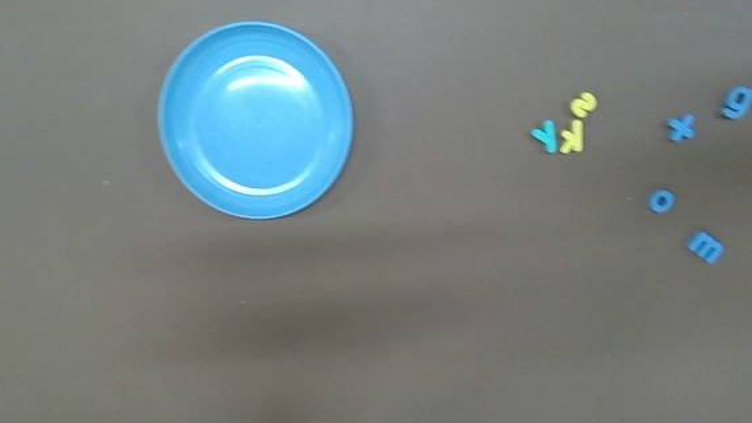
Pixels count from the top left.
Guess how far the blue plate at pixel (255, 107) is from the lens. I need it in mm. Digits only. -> 543
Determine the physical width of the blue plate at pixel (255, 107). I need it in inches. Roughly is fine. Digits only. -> 8
